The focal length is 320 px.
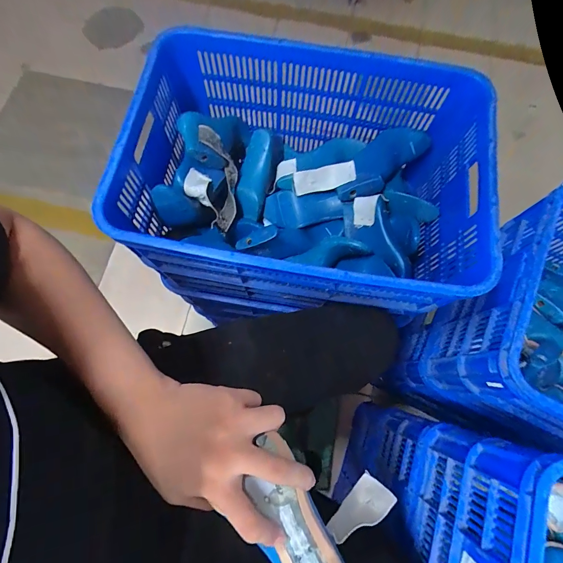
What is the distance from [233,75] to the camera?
0.65 meters

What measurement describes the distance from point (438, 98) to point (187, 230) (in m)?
0.57

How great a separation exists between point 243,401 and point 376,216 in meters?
0.46

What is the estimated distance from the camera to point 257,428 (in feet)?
0.97

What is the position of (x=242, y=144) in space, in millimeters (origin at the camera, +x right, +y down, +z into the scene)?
(-98, -345, 807)

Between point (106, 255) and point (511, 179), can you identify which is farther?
point (511, 179)

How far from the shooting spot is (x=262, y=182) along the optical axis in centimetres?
74.8

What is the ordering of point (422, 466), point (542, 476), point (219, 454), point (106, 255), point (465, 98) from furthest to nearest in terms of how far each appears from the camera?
point (106, 255), point (422, 466), point (465, 98), point (542, 476), point (219, 454)

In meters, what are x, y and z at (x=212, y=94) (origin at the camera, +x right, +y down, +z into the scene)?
(-0.152, -0.410, 0.703)

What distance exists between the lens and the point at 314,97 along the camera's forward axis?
26.28 inches

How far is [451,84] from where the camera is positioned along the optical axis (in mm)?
587

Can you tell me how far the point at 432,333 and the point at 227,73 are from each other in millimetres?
774

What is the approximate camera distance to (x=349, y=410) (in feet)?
4.21

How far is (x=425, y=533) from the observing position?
0.59 metres

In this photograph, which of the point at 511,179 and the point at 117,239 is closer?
the point at 117,239

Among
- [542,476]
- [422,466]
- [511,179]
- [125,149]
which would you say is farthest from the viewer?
[511,179]

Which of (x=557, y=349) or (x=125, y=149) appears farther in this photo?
(x=557, y=349)

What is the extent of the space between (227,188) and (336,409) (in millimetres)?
977

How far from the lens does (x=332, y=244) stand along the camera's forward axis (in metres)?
0.65

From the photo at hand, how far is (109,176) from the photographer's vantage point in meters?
0.52

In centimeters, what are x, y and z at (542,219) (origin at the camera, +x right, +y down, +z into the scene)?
(47.3, -11.2, 58.1)

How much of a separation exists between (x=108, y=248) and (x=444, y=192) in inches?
51.06

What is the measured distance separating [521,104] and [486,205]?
1.52m
